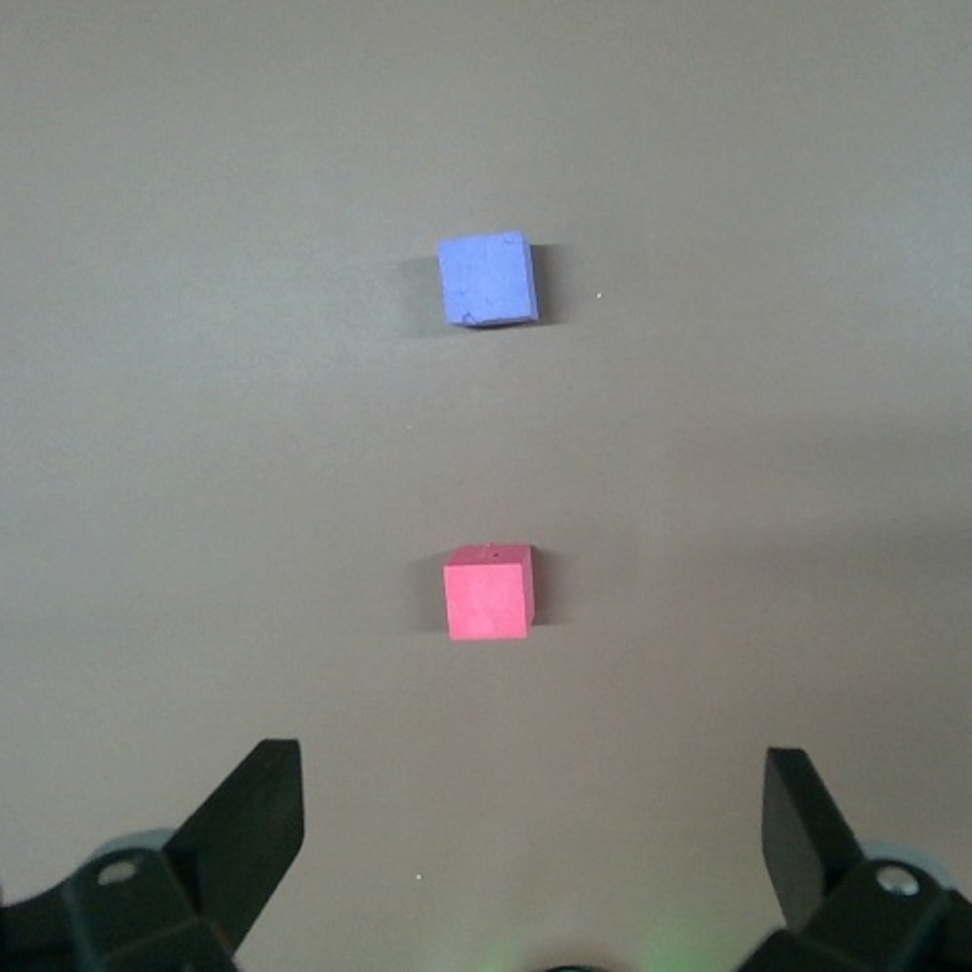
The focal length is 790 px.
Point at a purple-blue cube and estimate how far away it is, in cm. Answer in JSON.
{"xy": [489, 288], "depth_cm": 55.9}
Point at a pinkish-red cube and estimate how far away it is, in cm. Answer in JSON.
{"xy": [489, 578], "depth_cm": 59.5}
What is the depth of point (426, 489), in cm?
64.4
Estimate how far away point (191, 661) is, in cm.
67.8
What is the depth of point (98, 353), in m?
0.635
